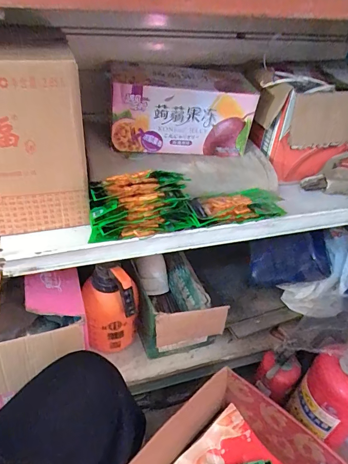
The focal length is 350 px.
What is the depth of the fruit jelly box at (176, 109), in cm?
74.6
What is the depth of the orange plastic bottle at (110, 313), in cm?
77.7
